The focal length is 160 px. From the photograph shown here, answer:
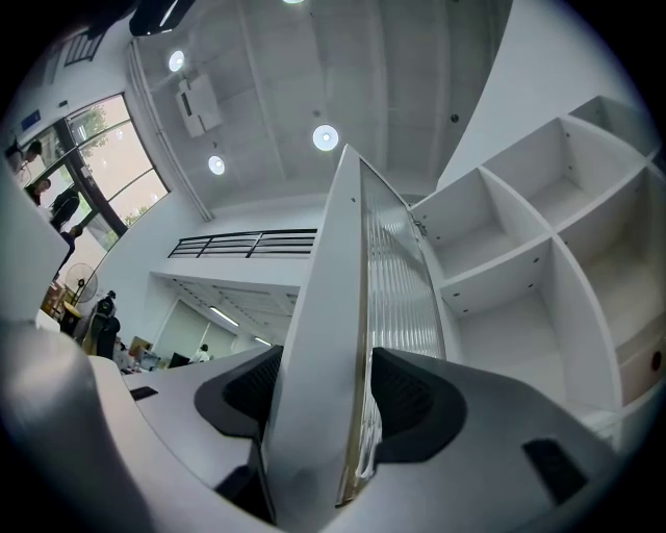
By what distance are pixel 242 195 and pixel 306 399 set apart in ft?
17.406

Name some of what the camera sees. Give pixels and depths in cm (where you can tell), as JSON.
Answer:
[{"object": "ribbed glass", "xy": [401, 272]}, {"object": "cabinet", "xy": [520, 261]}, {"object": "door", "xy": [317, 313], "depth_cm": 9.7}]

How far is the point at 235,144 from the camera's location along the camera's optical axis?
3.030 meters

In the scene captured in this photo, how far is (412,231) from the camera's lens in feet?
1.191

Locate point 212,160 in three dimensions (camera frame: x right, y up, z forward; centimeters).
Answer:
(-300.3, 293.5, 307.6)

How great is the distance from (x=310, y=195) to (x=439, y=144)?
11.242 ft

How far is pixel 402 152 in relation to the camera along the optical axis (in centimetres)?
309.2

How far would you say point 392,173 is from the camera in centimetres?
357.9

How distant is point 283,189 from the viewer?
3.904m

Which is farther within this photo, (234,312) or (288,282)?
(234,312)

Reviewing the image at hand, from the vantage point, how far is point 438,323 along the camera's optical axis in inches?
9.55

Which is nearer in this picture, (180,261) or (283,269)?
(283,269)

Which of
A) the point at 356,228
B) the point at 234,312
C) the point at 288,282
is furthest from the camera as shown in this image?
the point at 234,312

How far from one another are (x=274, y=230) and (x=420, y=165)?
3.907m

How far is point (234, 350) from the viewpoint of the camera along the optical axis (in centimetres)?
577.9

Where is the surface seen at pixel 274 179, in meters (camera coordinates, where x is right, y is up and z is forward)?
(-1.457, 2.551, 3.839)

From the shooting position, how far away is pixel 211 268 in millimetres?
2439

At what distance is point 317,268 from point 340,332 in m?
0.046
